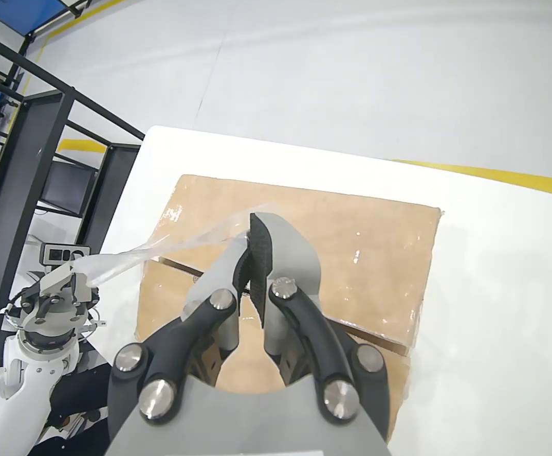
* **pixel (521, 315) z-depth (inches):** 12.2
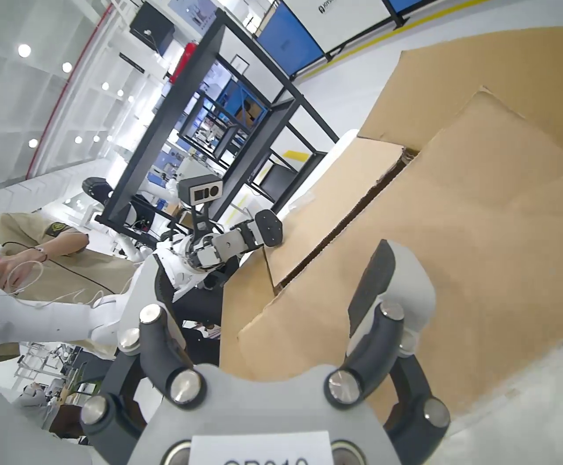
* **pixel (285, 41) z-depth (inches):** 123.6
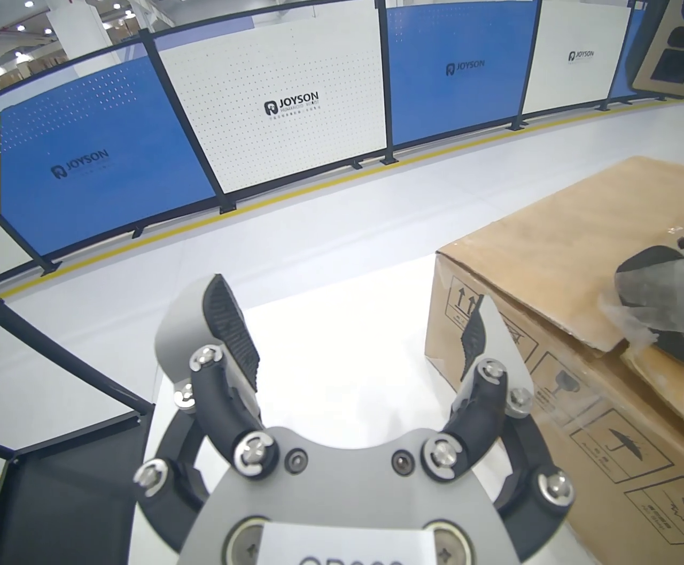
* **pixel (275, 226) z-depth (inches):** 69.9
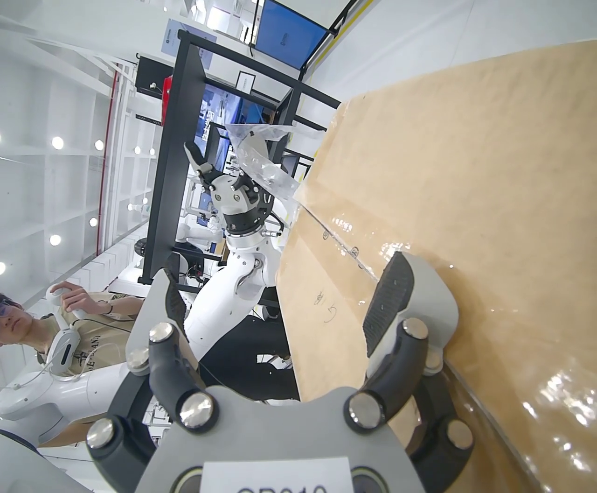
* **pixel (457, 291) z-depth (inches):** 3.4
